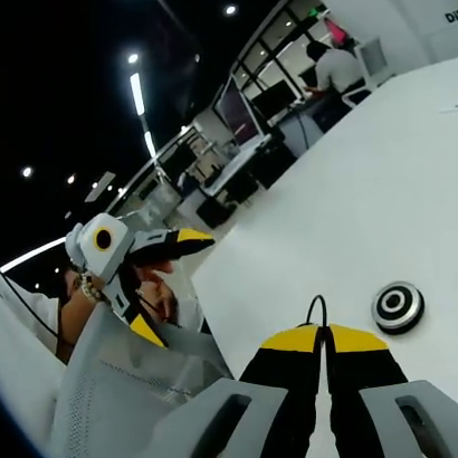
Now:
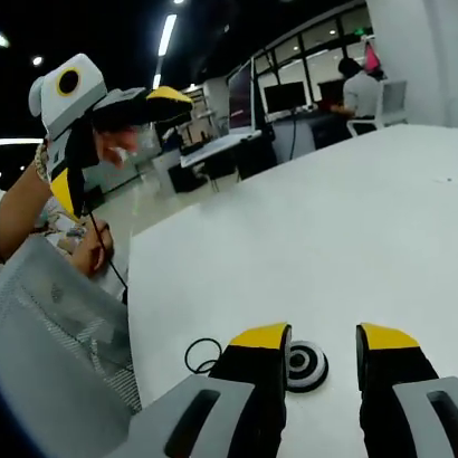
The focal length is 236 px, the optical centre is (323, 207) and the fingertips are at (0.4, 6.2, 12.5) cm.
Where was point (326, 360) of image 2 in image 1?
[422, 297]
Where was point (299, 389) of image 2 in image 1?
[398, 330]
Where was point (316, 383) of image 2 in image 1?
[413, 322]
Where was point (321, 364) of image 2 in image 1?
[416, 302]
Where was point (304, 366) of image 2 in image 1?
[400, 306]
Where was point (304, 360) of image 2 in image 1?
[399, 300]
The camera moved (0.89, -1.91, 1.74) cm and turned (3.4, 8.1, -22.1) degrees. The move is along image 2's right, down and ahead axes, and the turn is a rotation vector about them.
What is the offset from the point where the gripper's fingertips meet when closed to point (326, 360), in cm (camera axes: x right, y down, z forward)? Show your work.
Same point in image 1: (422, 297)
Lens distortion: too large to triangulate
Depth ≈ 15.8 cm
Right of the camera ≈ 0.2 cm
Down from the camera ≈ 12.0 cm
Offset = (right, down, depth) − fingertips = (0.2, 12.0, 15.8) − (0.4, 6.2, 12.5) = (-0.2, 5.8, 3.3) cm
Between the fingers? no
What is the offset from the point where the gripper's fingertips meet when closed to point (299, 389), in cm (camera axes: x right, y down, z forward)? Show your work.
Same point in image 1: (398, 330)
Lens distortion: too large to triangulate
Depth ≈ 13.7 cm
Right of the camera ≈ -1.8 cm
Down from the camera ≈ 13.5 cm
Offset = (right, down, depth) − fingertips = (-1.8, 13.5, 13.7) − (0.4, 6.2, 12.5) = (-2.2, 7.3, 1.2) cm
Between the fingers? no
